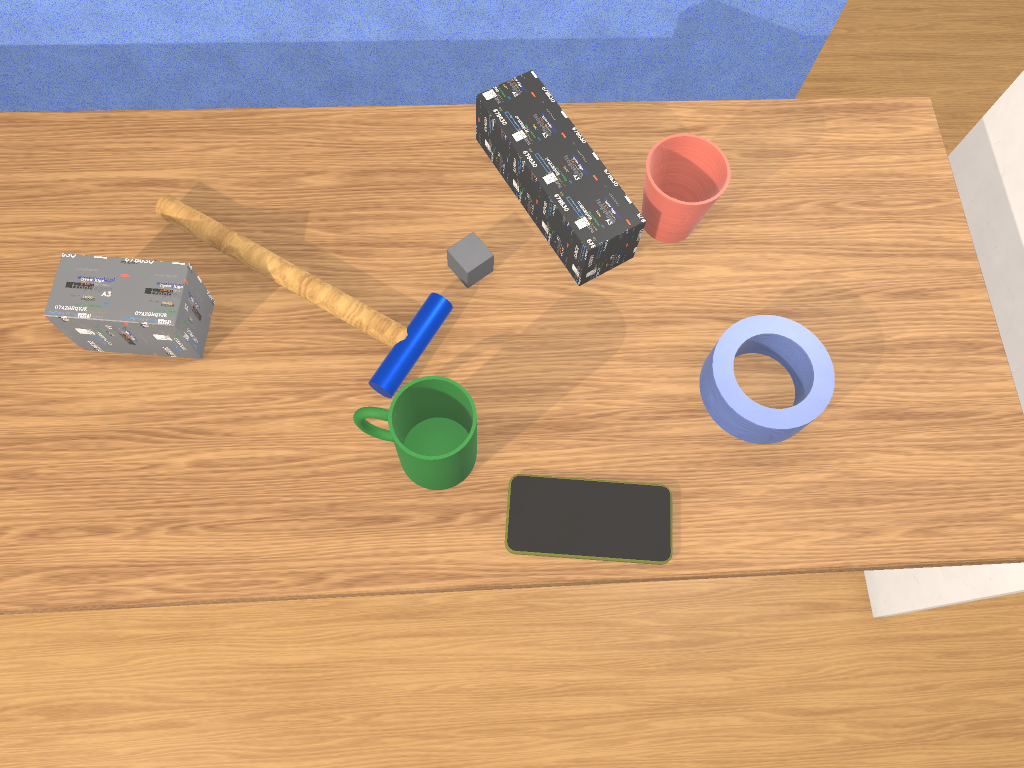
What's the range from the camera to pixel [119, 301]? Answer: It's roughly 718 mm from the lens.
What is the distance between the camera and the block located at [470, 260]? Answer: Estimated at 797 mm.
Is pixel [848, 81] more remote from the camera than the box located at [557, 177]? Answer: yes
